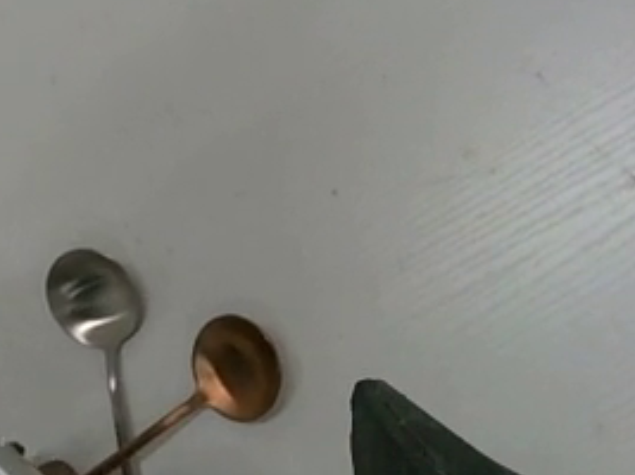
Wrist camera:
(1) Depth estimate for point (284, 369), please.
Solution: About 16.8 inches.
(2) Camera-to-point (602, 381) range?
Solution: About 15.1 inches.
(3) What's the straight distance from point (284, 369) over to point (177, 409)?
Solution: About 2.2 inches.
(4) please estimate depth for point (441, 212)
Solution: About 16.3 inches.
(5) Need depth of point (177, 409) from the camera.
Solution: About 17.2 inches.
